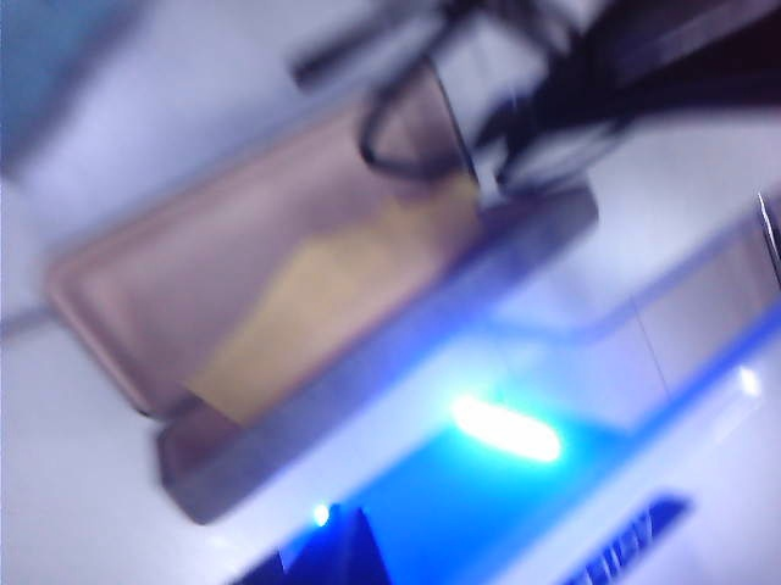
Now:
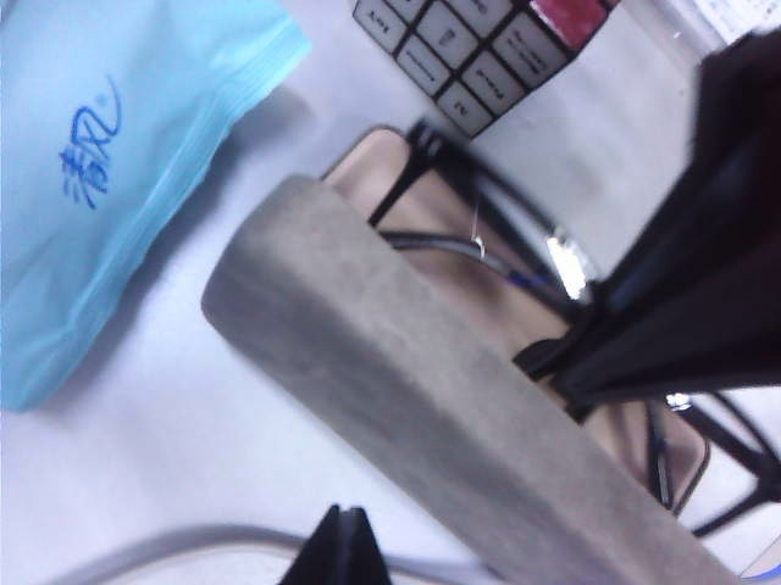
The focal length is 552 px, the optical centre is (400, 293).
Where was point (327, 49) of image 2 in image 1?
out of view
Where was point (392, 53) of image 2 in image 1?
out of view
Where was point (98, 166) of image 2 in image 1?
out of view
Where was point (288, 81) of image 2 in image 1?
out of view
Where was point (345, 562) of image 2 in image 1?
on the gripper
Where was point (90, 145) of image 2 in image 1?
out of view
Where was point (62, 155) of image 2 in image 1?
out of view
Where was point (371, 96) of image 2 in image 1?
out of view
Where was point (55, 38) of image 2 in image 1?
out of view
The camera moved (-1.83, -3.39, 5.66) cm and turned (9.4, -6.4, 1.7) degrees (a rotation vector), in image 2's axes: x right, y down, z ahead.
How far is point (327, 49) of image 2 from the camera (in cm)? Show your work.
In image 1: out of view, so can't triangulate
Depth by eye ≈ 17.8 cm
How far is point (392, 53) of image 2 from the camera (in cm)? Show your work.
In image 1: out of view, so can't triangulate
Depth by eye ≈ 17.9 cm
